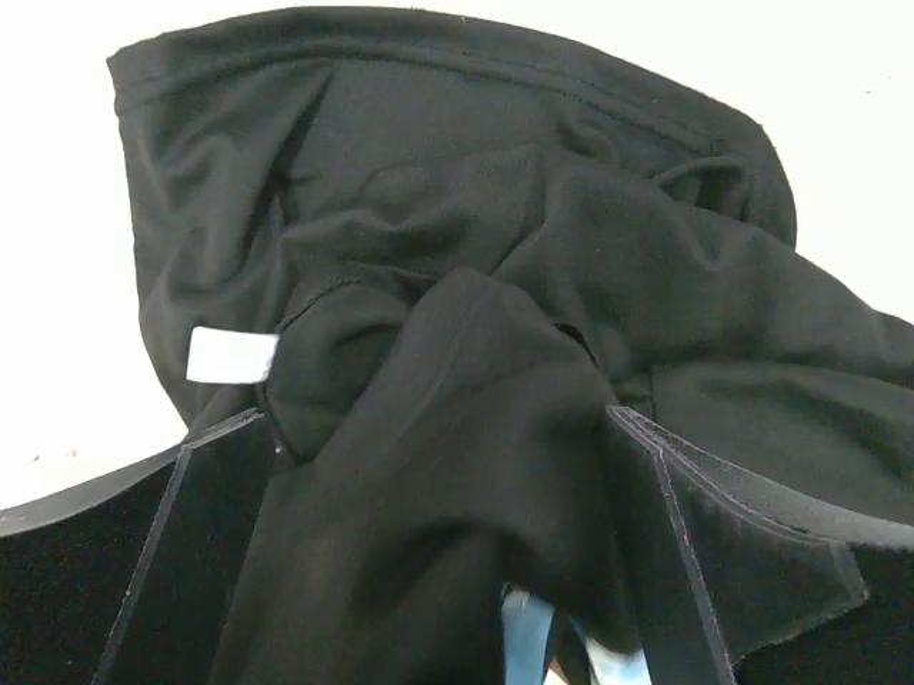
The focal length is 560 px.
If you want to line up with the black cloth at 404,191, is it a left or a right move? left
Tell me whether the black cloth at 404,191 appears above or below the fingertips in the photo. above
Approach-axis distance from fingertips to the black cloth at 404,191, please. 3.7 inches
